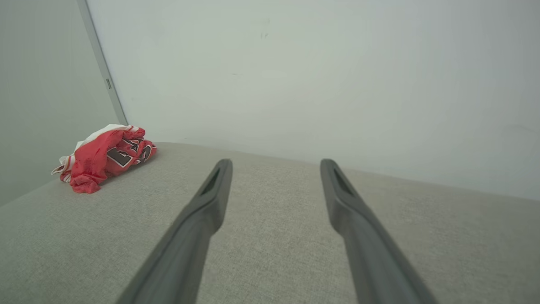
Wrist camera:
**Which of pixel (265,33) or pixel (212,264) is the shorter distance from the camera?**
pixel (212,264)

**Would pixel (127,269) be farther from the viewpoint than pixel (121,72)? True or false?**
false

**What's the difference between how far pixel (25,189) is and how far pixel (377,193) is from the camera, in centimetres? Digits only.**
35.9

